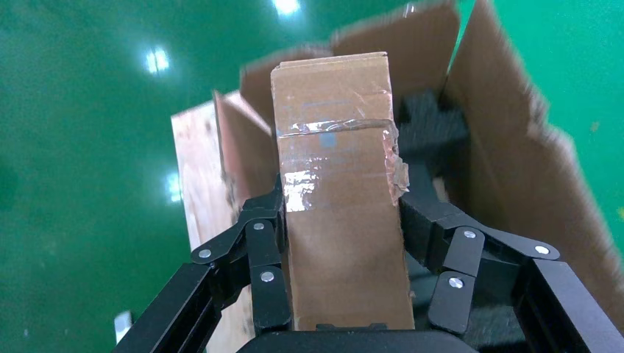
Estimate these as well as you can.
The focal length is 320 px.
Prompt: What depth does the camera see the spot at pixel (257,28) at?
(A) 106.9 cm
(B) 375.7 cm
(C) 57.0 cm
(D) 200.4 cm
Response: (C) 57.0 cm

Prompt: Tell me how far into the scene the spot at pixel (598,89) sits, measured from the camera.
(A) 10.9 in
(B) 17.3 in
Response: (B) 17.3 in

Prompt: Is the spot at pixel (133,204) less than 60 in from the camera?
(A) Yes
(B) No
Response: (A) Yes

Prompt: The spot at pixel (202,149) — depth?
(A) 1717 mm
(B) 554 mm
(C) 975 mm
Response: (B) 554 mm

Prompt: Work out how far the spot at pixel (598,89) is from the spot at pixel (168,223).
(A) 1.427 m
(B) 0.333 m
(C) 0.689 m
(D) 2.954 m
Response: (C) 0.689 m

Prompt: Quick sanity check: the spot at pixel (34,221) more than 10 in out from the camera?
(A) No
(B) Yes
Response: (B) Yes

